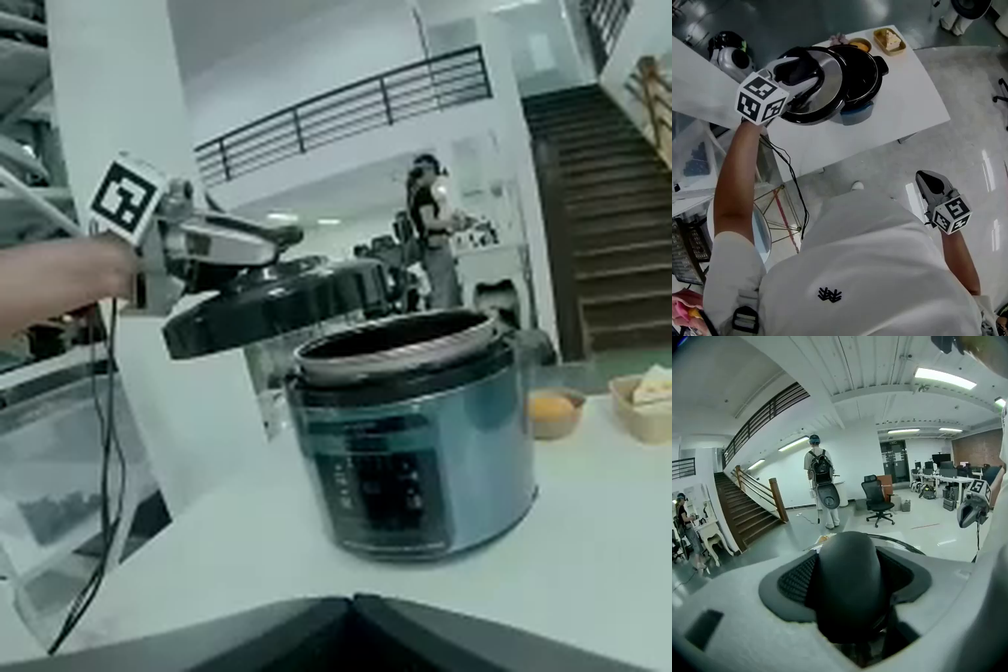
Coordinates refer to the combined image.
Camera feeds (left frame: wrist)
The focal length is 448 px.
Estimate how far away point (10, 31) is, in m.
0.812
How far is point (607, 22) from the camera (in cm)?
426.6
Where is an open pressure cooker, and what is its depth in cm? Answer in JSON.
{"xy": [417, 433], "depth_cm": 36.1}
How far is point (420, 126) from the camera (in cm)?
608.0
